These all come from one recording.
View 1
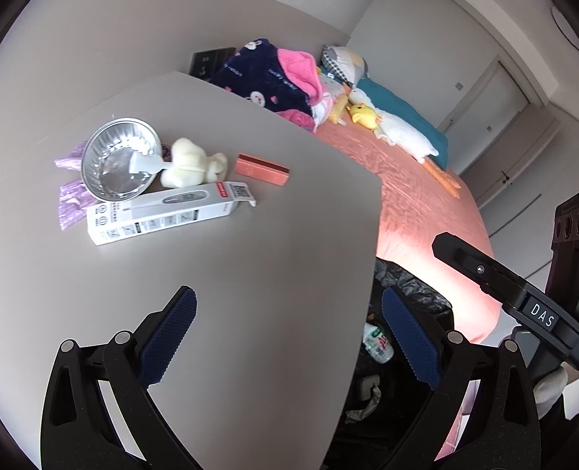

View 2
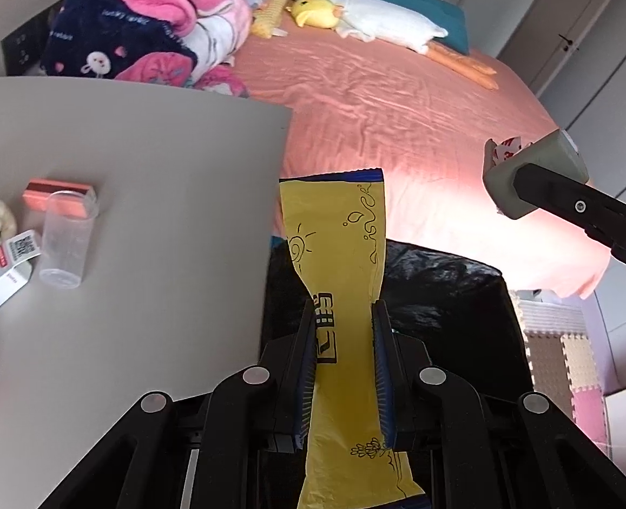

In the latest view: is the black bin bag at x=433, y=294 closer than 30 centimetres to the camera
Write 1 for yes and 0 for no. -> 0
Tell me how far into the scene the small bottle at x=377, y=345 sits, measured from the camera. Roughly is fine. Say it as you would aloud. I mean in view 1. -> fifty-one centimetres
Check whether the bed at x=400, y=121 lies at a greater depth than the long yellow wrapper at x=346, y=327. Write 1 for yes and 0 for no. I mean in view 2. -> 1
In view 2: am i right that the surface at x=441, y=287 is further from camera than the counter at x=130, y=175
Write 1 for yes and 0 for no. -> 1
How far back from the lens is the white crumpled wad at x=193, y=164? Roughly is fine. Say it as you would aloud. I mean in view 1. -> eighteen centimetres
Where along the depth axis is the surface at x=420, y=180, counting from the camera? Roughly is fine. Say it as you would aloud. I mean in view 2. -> eighty-three centimetres
